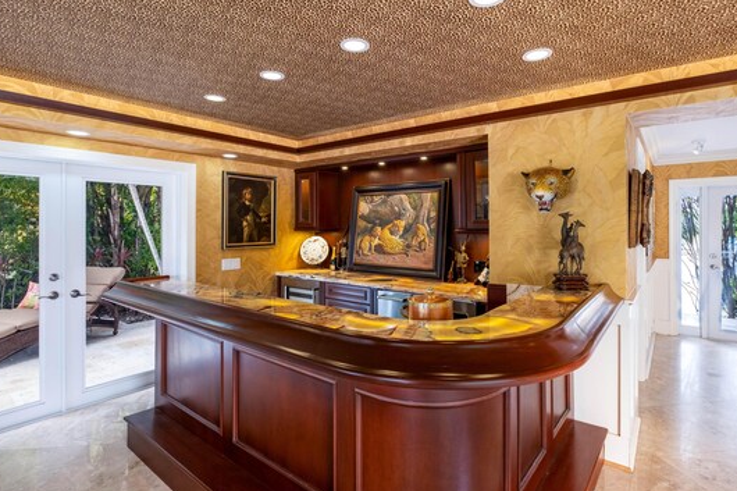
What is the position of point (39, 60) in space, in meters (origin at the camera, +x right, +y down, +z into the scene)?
(-1.87, -1.06, 2.32)

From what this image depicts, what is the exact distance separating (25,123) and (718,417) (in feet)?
18.4

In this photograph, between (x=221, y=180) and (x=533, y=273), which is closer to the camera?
(x=533, y=273)

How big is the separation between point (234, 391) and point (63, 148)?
2.59 m

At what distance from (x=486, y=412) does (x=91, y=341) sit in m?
3.55

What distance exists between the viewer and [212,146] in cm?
375

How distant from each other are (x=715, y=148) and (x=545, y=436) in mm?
4621

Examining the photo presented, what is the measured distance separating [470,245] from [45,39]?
358cm

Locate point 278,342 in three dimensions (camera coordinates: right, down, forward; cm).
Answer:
(-34, 37, 160)

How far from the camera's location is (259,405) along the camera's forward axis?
2001 mm

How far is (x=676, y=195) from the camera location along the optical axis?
17.2 ft

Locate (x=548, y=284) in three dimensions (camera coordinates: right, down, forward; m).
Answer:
(1.27, 0.27, 2.83)

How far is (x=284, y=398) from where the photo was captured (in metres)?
1.86

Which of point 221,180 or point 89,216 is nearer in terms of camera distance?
point 89,216

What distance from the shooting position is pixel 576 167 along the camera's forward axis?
8.91ft

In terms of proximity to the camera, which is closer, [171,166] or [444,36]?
[444,36]

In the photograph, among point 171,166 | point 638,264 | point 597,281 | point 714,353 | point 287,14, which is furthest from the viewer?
point 714,353

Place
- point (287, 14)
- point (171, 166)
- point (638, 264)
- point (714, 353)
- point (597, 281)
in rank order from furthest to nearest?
point (714, 353)
point (171, 166)
point (638, 264)
point (597, 281)
point (287, 14)

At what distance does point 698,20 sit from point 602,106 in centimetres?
84

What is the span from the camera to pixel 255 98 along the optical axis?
299 cm

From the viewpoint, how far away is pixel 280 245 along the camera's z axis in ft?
16.4

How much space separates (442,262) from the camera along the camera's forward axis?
13.5 feet

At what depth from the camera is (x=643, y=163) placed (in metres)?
3.81
